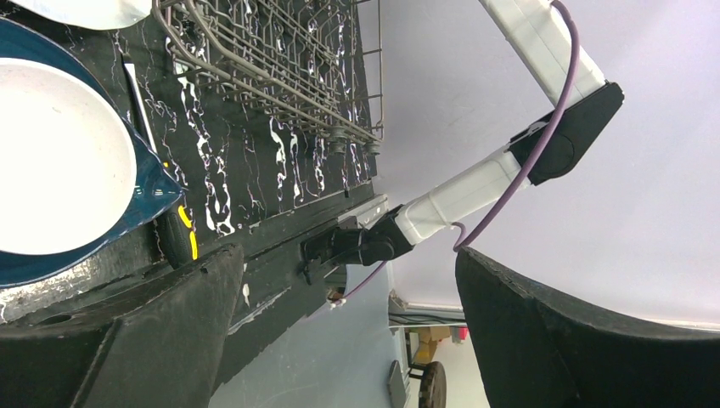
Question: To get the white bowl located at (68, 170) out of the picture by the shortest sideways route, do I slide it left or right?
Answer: Left.

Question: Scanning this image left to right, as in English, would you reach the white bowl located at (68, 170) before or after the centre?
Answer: Before.

